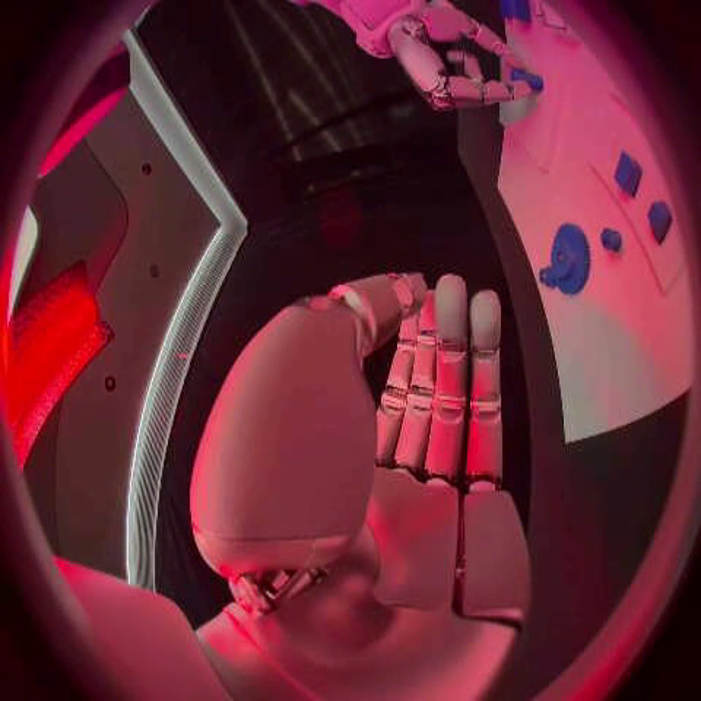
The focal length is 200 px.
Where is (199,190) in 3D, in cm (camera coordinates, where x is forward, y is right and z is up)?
(109.2, -121.9, 101.8)

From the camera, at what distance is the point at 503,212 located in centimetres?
29.6

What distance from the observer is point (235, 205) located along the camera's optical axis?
139.6cm

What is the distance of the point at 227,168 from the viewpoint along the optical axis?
4.040ft

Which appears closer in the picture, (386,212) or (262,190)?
(386,212)

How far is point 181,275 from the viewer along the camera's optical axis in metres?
1.117

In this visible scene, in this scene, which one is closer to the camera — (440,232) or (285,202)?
(440,232)

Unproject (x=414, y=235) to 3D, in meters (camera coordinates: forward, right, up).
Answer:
(0.883, 0.300, 0.450)

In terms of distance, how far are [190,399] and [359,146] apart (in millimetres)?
1820

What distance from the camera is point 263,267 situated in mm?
1223

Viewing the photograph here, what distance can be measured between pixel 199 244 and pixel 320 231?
3.325ft

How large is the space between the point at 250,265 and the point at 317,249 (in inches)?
23.54

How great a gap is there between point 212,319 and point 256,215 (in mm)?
861

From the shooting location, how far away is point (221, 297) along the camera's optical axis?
4.348 ft

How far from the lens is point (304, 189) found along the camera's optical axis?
133.8 cm

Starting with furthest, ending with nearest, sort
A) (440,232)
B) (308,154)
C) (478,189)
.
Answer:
1. (308,154)
2. (440,232)
3. (478,189)

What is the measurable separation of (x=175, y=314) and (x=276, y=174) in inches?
45.69

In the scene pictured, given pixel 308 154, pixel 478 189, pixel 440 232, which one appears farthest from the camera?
pixel 308 154

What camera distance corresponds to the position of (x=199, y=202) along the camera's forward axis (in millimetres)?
1121

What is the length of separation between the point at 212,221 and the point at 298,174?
0.771 metres

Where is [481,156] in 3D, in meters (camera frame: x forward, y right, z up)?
(0.333, 0.314, 0.379)

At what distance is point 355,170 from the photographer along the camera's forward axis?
1.180 m
